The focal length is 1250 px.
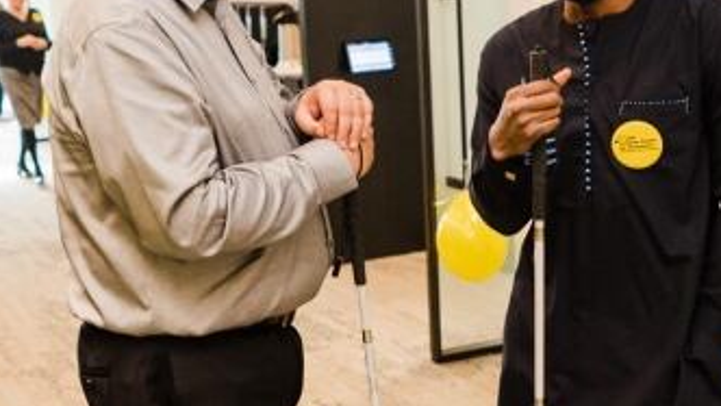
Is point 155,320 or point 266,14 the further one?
point 266,14

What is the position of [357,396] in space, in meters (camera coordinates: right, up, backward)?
(-0.02, -0.71, -4.65)

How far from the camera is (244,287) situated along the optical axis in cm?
186

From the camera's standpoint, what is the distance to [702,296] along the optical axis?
83.3 inches

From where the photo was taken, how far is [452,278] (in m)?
4.97

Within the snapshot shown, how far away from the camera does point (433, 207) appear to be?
484cm

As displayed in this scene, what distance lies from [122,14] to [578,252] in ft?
2.90

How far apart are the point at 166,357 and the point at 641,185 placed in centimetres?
82

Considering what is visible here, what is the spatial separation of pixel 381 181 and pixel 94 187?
4688mm

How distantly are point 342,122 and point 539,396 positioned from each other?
1.99ft

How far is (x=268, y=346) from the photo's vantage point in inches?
75.4

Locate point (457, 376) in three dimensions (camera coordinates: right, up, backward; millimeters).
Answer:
(355, -654, -4805)

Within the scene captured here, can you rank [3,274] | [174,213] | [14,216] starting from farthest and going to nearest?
1. [14,216]
2. [3,274]
3. [174,213]

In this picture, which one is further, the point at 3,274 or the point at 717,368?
the point at 3,274

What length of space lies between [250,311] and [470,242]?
8.35 feet

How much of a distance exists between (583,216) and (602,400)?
12.0 inches

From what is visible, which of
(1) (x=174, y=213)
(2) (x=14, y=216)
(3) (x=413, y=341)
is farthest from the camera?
(2) (x=14, y=216)

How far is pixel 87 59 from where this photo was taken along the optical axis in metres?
1.76

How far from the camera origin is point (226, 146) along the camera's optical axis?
74.2 inches

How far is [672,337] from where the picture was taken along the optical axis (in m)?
2.11

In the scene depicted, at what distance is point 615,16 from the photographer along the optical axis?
7.08 ft

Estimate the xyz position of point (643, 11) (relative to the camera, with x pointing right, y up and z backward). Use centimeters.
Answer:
(46, 31, -215)

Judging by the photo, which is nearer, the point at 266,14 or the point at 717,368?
the point at 717,368
